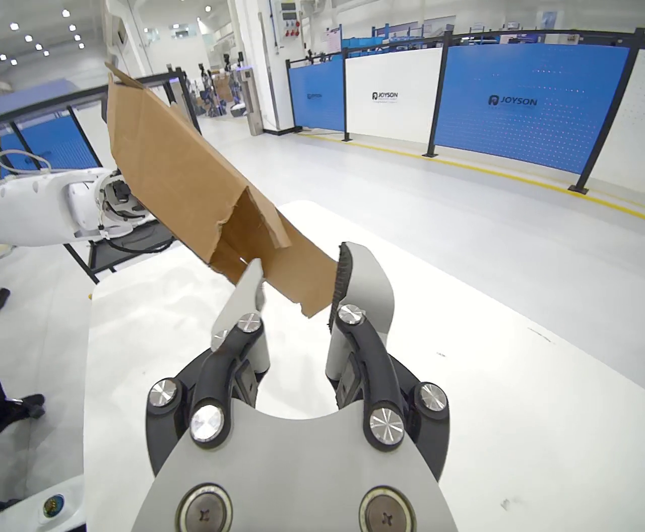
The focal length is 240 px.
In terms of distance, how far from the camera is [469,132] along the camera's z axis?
2.37m

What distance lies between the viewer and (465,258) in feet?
4.72

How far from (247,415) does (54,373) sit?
176.9cm

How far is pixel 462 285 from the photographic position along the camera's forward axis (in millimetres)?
404

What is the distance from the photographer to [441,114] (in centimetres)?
249.8

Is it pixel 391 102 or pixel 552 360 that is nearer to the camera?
pixel 552 360

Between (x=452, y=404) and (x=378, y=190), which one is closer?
(x=452, y=404)

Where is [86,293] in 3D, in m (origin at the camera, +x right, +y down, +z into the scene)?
(-1.517, 0.254, 1.629)

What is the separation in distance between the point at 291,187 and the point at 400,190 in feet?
3.68

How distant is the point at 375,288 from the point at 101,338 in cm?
51.2

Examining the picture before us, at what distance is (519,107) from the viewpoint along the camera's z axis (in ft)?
6.33

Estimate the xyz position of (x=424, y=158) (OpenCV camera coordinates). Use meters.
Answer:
(1.392, -1.164, 2.783)

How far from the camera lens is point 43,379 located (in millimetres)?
1131

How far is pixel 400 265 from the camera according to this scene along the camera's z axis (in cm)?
46.7

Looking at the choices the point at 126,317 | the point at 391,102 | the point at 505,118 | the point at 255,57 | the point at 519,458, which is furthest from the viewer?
the point at 255,57

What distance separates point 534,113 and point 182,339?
2.96 m

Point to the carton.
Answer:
(186, 186)

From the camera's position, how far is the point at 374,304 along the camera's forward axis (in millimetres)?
97
